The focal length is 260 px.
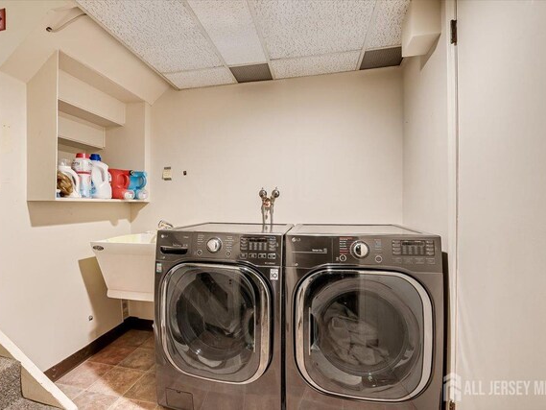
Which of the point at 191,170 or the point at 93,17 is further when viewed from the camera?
the point at 191,170

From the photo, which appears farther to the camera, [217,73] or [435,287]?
[217,73]

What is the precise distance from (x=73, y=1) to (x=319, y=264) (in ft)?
6.27

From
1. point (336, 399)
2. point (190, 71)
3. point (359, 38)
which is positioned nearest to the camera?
point (336, 399)

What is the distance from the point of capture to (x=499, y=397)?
3.02ft

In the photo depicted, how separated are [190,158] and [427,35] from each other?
1.89 m

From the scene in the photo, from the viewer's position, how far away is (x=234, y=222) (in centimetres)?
226

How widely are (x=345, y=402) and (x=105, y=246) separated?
5.69ft

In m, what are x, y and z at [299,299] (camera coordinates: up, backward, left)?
(-0.48, -1.33, -0.13)

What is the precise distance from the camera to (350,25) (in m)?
1.58

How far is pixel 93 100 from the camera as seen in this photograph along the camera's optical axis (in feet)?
6.61

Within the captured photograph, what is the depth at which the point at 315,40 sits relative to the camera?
1710 mm

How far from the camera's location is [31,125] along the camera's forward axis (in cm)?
157

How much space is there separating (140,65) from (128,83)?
17 cm

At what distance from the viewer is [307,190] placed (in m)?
2.18

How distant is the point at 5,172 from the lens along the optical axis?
1.45 meters

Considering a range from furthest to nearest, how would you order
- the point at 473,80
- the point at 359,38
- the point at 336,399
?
the point at 359,38 > the point at 336,399 > the point at 473,80

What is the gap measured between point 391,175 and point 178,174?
1819 mm

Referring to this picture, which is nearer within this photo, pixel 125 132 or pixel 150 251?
pixel 150 251

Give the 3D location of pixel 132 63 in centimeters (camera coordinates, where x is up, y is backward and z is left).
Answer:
(108, -195, 107)

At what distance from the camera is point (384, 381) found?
4.19 feet

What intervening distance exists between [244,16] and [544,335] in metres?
1.84

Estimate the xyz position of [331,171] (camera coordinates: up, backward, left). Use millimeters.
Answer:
(274, -2150, -472)
